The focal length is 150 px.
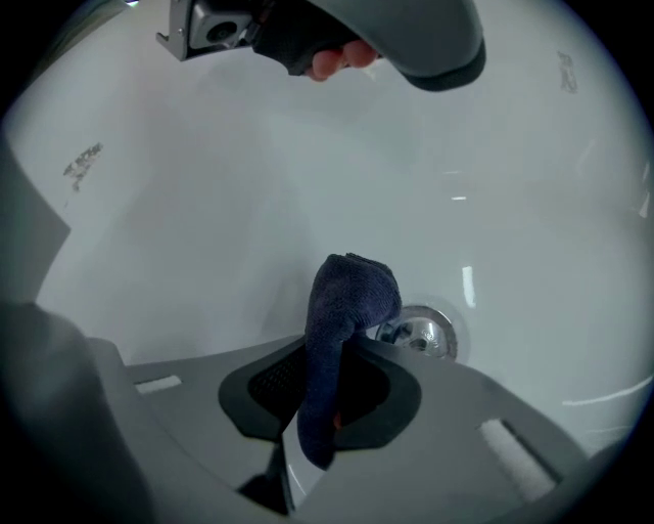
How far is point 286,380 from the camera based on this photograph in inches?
2.80

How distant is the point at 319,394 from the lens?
8.3cm

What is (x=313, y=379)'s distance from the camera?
84mm

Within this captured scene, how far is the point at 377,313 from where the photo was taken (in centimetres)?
8.9

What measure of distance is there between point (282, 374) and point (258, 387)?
0.68 inches

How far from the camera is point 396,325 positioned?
0.393ft

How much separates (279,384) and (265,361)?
17 mm

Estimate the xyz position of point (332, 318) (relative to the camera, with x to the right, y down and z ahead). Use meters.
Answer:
(0.003, 0.033, 0.083)

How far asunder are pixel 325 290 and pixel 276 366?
0.051 metres

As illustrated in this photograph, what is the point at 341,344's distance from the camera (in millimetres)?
84

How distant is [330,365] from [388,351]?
3.6cm

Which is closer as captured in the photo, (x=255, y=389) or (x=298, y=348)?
(x=255, y=389)

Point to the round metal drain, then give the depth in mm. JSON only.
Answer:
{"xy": [429, 335], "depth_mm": 106}

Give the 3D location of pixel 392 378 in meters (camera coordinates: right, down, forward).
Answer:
(0.028, 0.050, 0.052)

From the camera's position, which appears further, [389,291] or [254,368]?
[389,291]

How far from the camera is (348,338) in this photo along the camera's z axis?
85 mm

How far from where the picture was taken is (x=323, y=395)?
8.2cm

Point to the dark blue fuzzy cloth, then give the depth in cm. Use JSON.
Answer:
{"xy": [347, 298], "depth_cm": 8.6}
